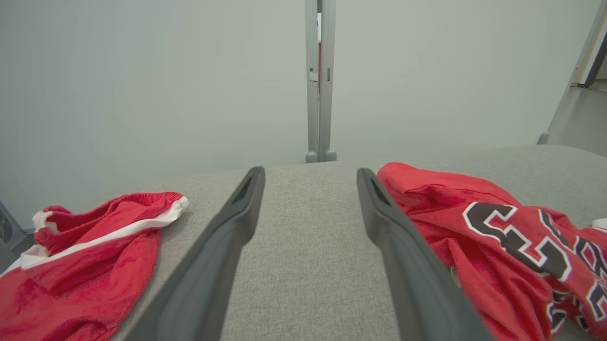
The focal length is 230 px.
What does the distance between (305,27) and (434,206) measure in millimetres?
556

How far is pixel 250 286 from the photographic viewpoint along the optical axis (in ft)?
0.708

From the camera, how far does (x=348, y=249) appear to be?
0.249 meters

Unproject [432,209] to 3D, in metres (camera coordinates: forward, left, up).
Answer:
(0.220, -0.123, -0.044)

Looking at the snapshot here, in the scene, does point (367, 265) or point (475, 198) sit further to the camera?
point (367, 265)

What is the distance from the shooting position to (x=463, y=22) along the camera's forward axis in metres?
0.653

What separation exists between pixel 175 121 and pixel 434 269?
71.8 centimetres

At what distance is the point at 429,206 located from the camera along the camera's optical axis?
22.5cm

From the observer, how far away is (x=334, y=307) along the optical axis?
0.651 feet

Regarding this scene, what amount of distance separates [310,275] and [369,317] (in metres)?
0.062

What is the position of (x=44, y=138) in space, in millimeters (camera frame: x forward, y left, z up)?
(593, 706, 68)

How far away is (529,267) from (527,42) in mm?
923

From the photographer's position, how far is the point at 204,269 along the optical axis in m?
0.061

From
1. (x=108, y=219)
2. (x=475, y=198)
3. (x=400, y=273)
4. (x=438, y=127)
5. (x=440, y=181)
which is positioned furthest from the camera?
(x=438, y=127)

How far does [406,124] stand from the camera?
2.560 feet

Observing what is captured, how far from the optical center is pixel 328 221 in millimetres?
287

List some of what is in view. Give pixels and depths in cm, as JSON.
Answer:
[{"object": "back wall", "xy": [142, 70], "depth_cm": 57.1}]

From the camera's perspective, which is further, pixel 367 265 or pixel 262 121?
pixel 262 121
